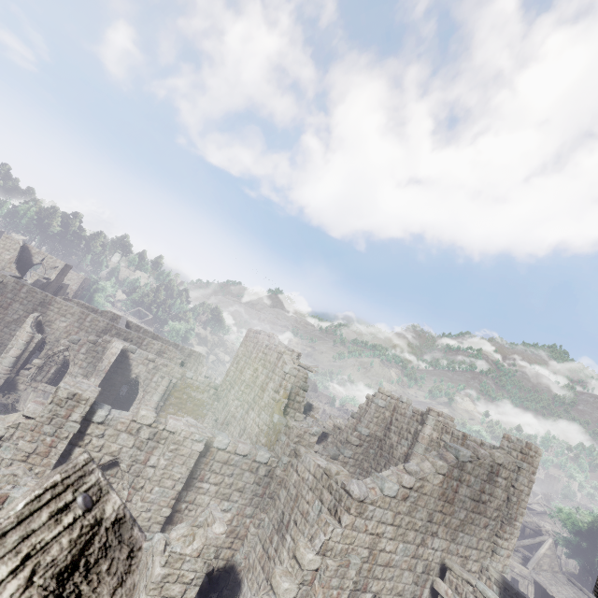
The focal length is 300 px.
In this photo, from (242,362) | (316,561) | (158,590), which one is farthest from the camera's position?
(242,362)

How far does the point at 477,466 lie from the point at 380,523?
568cm

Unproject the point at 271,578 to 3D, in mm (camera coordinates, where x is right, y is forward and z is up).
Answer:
(-907, 9844, -9213)

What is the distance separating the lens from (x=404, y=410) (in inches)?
870

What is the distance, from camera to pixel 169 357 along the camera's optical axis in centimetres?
2920

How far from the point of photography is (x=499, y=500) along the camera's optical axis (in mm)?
14250

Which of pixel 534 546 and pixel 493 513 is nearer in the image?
pixel 493 513

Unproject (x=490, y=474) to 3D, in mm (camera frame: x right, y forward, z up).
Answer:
(8907, 13938, -8167)

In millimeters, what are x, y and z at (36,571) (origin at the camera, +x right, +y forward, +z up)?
(-506, 577, -526)

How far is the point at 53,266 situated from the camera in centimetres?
4041

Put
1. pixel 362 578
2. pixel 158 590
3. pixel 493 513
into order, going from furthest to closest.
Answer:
1. pixel 493 513
2. pixel 362 578
3. pixel 158 590

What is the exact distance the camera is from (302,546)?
1013cm

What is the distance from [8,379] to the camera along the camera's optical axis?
20859 mm

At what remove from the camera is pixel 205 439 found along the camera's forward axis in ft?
42.1

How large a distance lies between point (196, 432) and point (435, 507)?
10508 mm

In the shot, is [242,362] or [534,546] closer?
[242,362]

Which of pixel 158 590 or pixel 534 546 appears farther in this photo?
pixel 534 546

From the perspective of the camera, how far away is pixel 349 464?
858 inches

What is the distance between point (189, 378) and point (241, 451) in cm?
1431

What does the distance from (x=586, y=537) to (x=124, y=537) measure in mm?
62322

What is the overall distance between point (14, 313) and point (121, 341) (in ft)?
28.6

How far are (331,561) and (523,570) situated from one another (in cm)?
3172

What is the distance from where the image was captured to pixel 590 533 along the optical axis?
3916 cm
